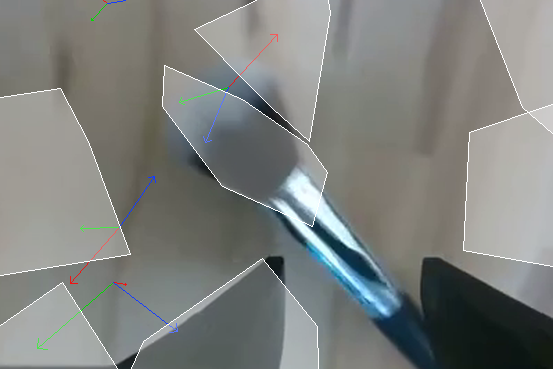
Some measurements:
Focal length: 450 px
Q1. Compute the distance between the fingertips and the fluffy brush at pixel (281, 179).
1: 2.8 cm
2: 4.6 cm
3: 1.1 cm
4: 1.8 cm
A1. 1

